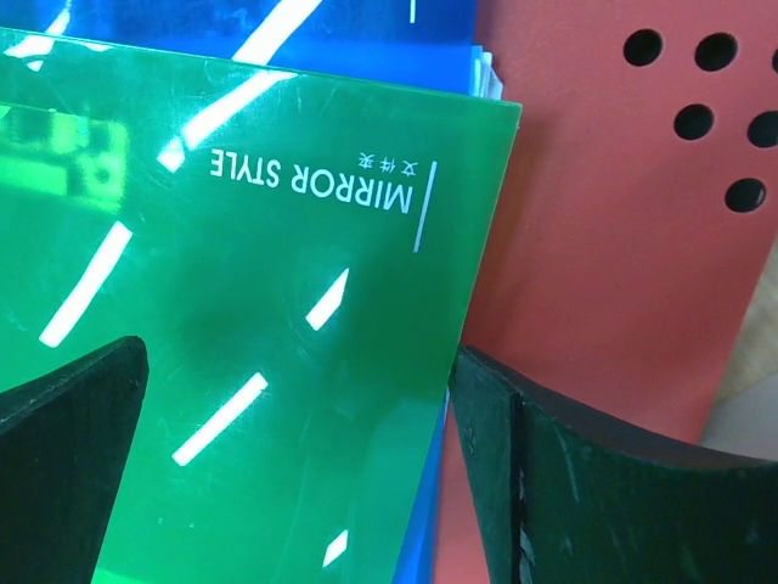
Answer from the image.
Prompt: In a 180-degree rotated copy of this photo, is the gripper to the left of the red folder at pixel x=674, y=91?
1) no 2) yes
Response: 1

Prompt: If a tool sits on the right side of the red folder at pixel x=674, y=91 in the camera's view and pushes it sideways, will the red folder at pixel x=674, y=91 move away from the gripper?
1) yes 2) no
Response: 2

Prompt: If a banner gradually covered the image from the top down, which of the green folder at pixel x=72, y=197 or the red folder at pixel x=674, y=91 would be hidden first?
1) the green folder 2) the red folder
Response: 2

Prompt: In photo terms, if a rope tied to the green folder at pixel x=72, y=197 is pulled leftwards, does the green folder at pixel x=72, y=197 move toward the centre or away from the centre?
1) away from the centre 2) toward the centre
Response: 1

